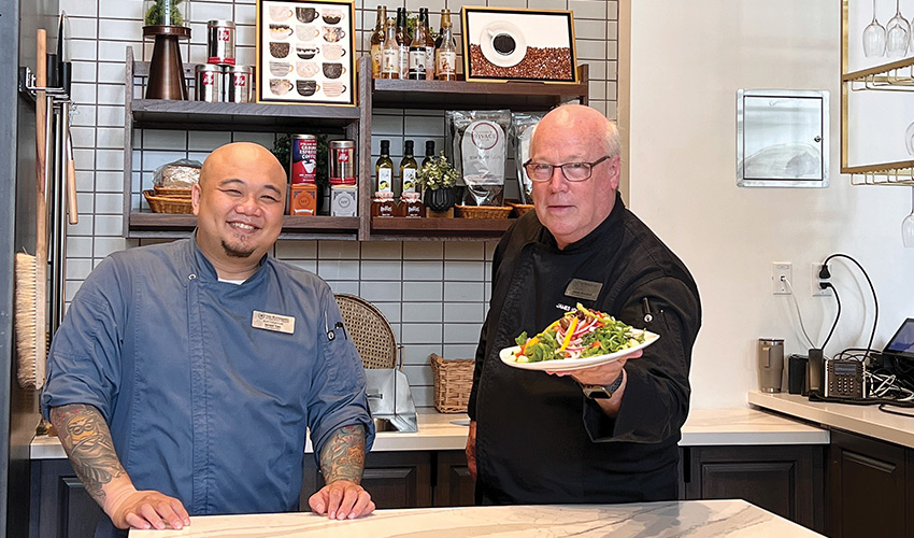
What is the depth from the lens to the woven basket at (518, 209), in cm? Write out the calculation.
Opposite edges: (505, 204), (533, 204)
Actual span across the line of sight ~ 9.1 cm
Span in the image = 533 - 505 = 28 px
Focal length ~ 980 px
Depth = focal length * actual span / span in the image = 980 * 9.1 / 28 = 318.5 cm
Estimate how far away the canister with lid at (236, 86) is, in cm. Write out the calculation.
Opposite edges: (238, 65), (238, 103)
Actual span across the line of sight ~ 12.1 cm
Span in the image = 103 - 65 = 38 px
Depth = focal length * actual span / span in the image = 980 * 12.1 / 38 = 312.1 cm
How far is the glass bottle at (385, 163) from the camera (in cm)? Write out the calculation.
Opposite edges: (385, 139), (384, 193)
Actual span across the line of sight ~ 17.8 cm
Span in the image = sqrt((385 - 384)**2 + (193 - 139)**2) = 54 px
Depth = focal length * actual span / span in the image = 980 * 17.8 / 54 = 323.0 cm
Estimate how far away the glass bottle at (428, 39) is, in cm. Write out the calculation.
Opposite edges: (427, 8), (431, 80)
Actual span across the line of sight ~ 23.9 cm
Span in the image = sqrt((431 - 427)**2 + (80 - 8)**2) = 72 px
Depth = focal length * actual span / span in the image = 980 * 23.9 / 72 = 325.3 cm
